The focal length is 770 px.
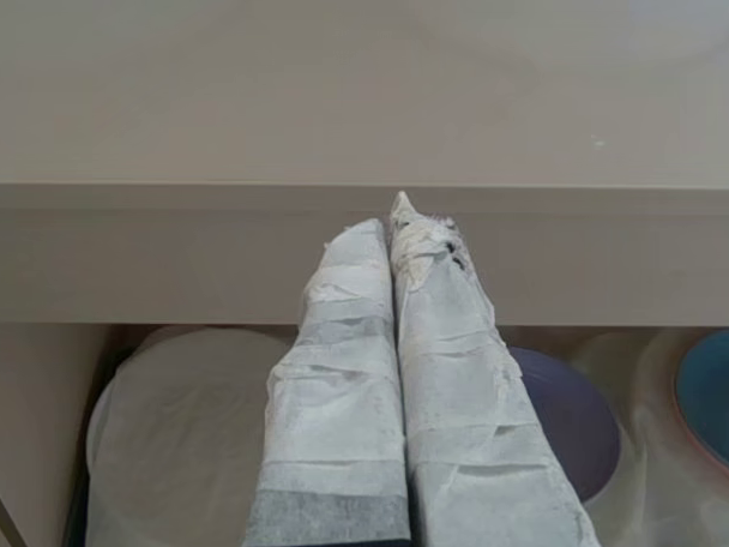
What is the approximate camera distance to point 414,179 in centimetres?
33.2

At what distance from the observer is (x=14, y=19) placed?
0.412 meters

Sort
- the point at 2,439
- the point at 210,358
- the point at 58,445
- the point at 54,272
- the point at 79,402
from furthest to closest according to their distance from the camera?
the point at 210,358 → the point at 79,402 → the point at 58,445 → the point at 2,439 → the point at 54,272

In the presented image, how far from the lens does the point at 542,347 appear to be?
0.834 meters

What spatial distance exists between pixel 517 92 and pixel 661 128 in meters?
0.069

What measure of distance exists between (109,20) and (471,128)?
0.210 m

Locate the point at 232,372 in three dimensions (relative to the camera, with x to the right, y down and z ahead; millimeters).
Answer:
(-134, 99, 765)

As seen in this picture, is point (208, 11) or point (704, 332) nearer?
point (208, 11)

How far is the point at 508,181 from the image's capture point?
13.21 inches

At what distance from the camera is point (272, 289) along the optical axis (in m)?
0.374

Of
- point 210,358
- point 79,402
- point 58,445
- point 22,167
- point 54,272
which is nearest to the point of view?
point 22,167

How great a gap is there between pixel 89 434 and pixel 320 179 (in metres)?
0.482

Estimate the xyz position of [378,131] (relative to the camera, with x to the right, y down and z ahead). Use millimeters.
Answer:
(6, -65, 356)

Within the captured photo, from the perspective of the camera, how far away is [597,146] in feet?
1.165

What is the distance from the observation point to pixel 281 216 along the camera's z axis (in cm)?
33.8

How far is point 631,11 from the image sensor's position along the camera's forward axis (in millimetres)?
447

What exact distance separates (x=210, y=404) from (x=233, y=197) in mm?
449

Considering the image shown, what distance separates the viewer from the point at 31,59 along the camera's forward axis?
38.6cm

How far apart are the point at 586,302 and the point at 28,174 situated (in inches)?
10.69

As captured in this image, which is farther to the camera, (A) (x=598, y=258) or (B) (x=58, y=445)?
(B) (x=58, y=445)

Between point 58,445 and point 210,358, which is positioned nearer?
point 58,445

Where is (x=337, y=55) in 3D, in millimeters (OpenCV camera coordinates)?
(-15, -113, 401)

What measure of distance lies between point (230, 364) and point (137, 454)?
12.9 cm
